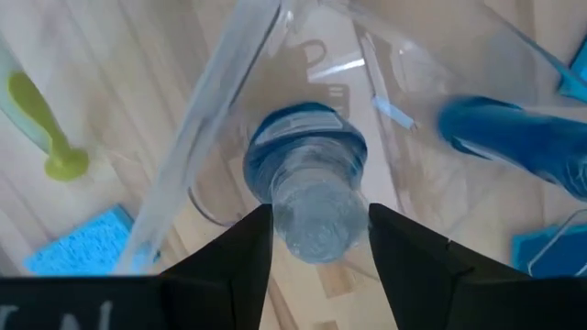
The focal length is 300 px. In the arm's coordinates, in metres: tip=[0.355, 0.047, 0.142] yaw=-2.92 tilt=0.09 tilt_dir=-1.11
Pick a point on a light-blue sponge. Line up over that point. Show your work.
Light-blue sponge: pixel (83, 255)
Going straight down, the gripper lands at: (323, 219)
Error right in the picture ≈ -0.211 m
Error up in the picture ≈ -0.099 m
Picture right, in the arm's axes = (cos(yaw), sin(yaw)) = (cos(-2.92), sin(-2.92)) = (-0.976, -0.220)
Picture up, in the arm's axes = (-sin(yaw), cos(yaw)) = (0.220, -0.976)
Move = error right · picture right + error up · picture up = -0.211 · (-0.976, -0.220) + (-0.099) · (0.220, -0.976) = (0.184, 0.143) m
Goal = tip + move = (0.355, 0.047) + (0.184, 0.143) = (0.539, 0.190) m
Distance to move = √(0.184² + 0.143²) = 0.233 m
Lined up to begin with (within 0.02 m)? 0.233 ≥ 0.02, so no
